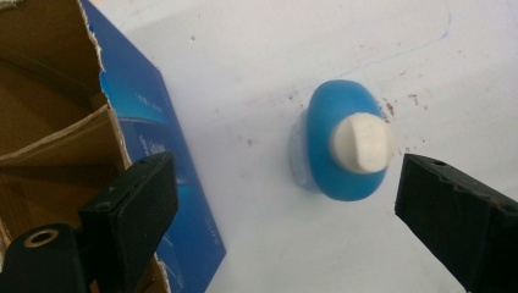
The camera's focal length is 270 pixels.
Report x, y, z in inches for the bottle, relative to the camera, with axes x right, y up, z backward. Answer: (1.7, 0.2, -5.6)
